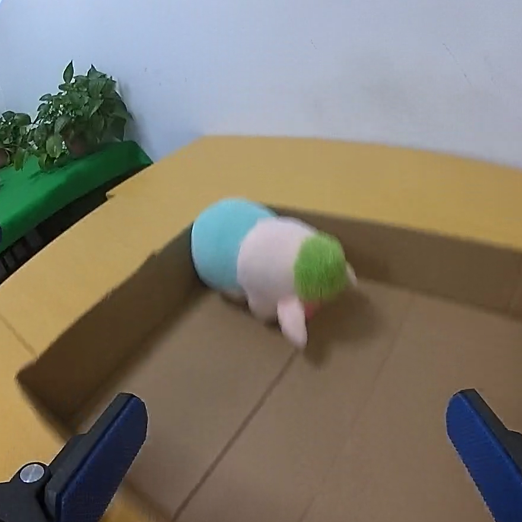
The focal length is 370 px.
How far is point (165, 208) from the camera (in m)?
0.67
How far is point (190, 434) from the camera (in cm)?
30.3
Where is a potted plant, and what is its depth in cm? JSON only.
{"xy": [88, 112], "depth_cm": 96.9}
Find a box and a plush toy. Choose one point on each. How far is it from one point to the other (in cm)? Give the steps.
Box: at (312, 471), depth ~ 26.7 cm
Plush toy: at (266, 259), depth ~ 36.2 cm
Difference across the image ~ 18.0 cm
Depth difference = 36.2 - 26.7 = 9.5 cm
Total distance = sqrt(difference across the image**2 + depth difference**2) = sqrt(18.0**2 + 9.5**2) = 20.4 cm
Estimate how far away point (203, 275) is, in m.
0.42
